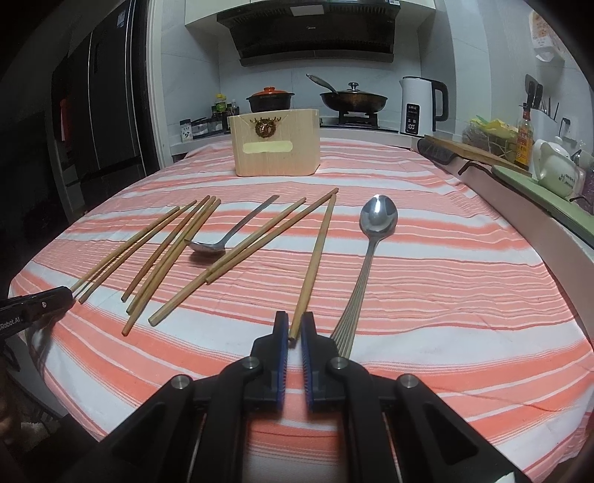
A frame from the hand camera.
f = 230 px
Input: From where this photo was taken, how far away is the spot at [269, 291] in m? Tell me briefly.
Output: 0.162 m from the camera.
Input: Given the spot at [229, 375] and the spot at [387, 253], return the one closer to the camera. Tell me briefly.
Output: Closer: the spot at [229, 375]
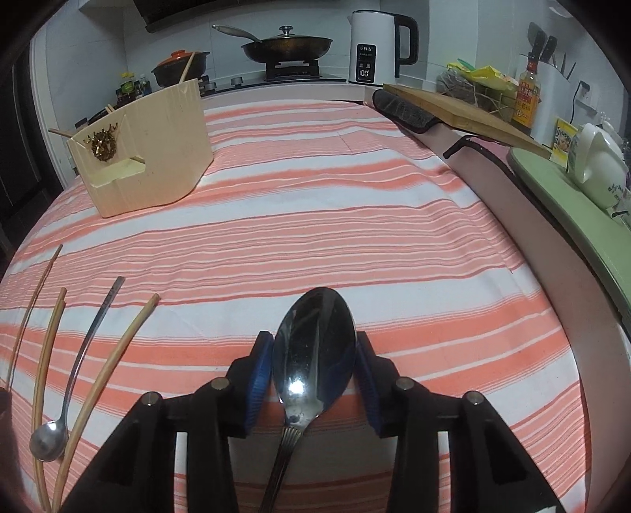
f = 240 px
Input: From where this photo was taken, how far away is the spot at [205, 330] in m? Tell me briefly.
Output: 0.134 m from the camera.
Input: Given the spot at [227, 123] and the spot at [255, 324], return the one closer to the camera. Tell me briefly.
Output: Closer: the spot at [255, 324]
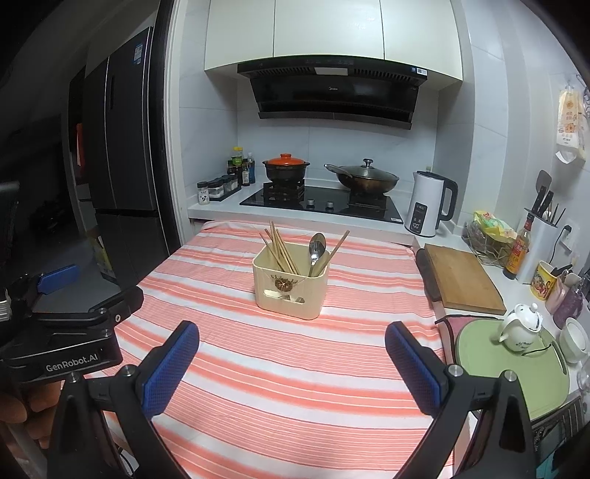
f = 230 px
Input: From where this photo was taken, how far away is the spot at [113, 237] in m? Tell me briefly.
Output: 1.271 m from the camera.
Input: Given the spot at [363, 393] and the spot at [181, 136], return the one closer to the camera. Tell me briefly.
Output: Closer: the spot at [363, 393]
